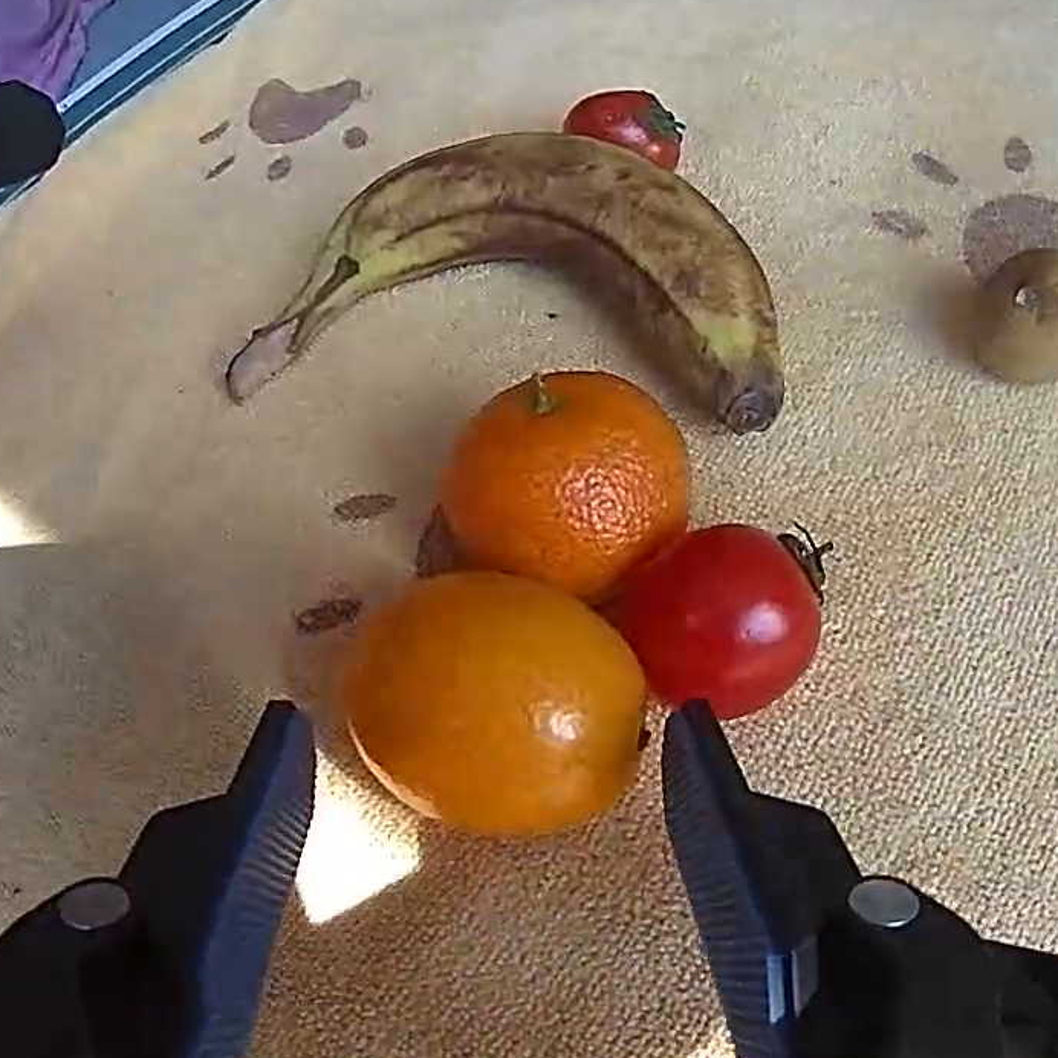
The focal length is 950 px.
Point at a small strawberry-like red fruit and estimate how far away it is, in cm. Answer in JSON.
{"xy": [626, 126], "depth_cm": 21.2}
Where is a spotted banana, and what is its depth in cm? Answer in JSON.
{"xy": [569, 240], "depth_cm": 19.5}
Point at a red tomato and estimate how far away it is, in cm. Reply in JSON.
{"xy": [722, 618], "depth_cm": 13.0}
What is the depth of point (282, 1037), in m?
0.124
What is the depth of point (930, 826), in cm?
12.4
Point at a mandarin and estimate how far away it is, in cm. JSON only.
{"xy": [564, 480], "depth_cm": 14.3}
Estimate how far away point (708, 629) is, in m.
0.131
